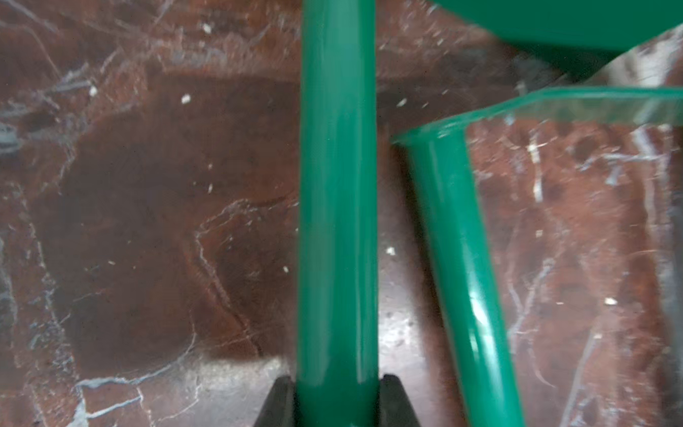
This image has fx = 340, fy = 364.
Prompt: Find out if the surface at (78, 359) is farther than 20 cm from the camera
Response: No

Prompt: Estimate the camera's range to the surface at (640, 216). Round it.
Response: 17 cm

Prompt: So how far away from us is the surface at (499, 11) in this picture? Round it.
Response: 14 cm

